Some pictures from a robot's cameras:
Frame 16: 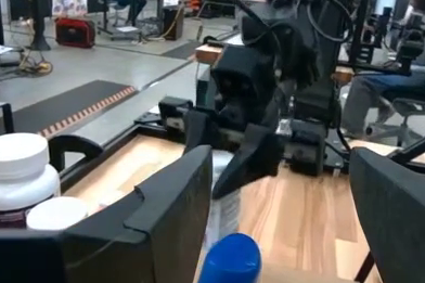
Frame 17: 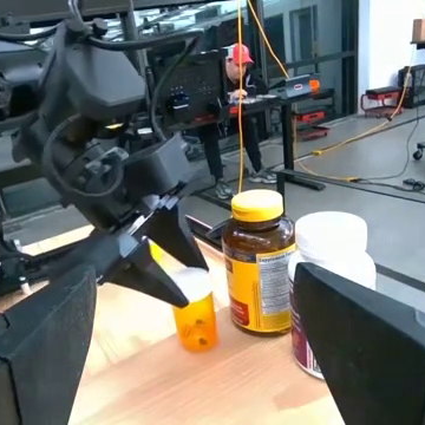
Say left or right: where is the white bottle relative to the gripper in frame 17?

right

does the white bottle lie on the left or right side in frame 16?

left

